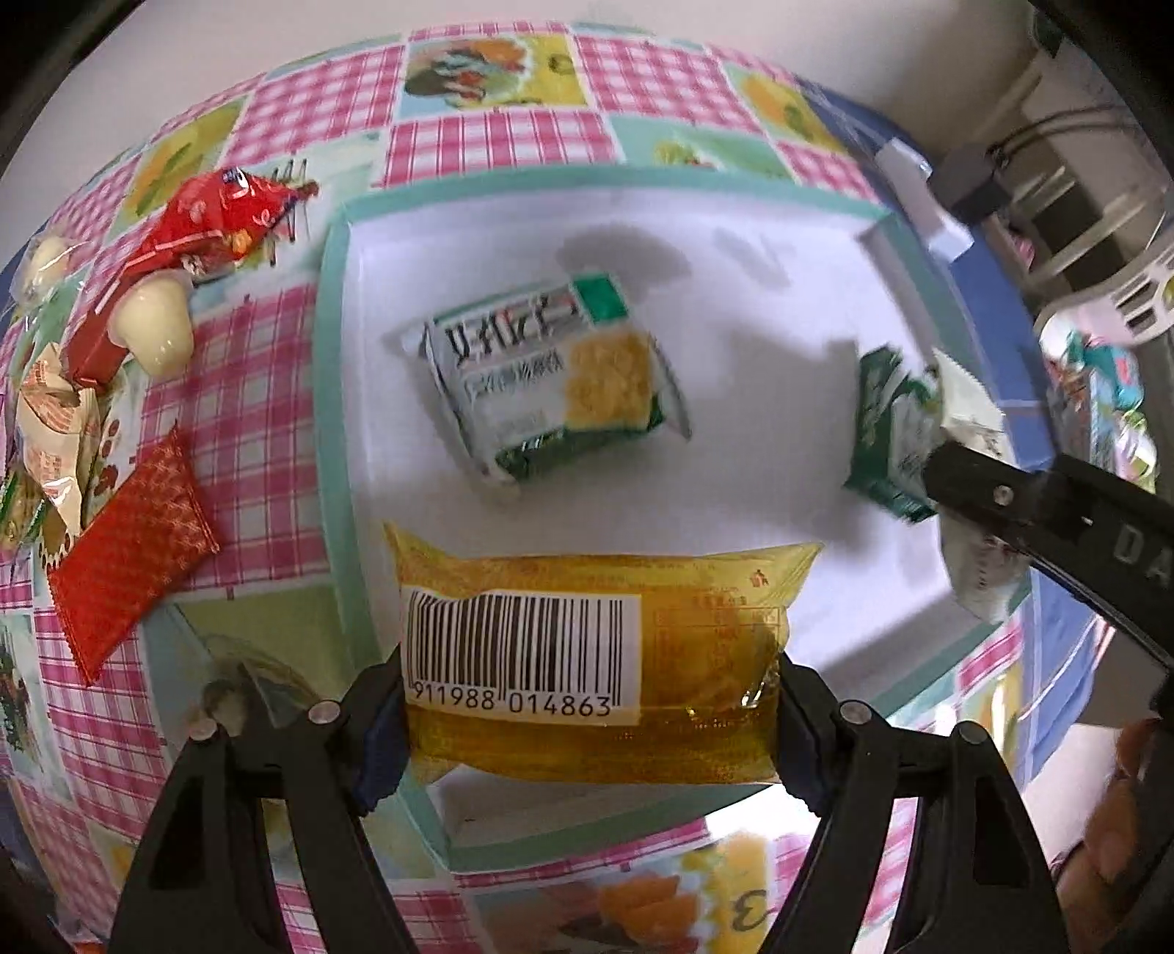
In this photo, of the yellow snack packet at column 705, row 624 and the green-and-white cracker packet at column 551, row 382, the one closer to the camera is the yellow snack packet.
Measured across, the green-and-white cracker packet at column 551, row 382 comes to 67 mm.
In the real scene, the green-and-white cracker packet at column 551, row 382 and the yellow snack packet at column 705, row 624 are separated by 78 mm, point to point.
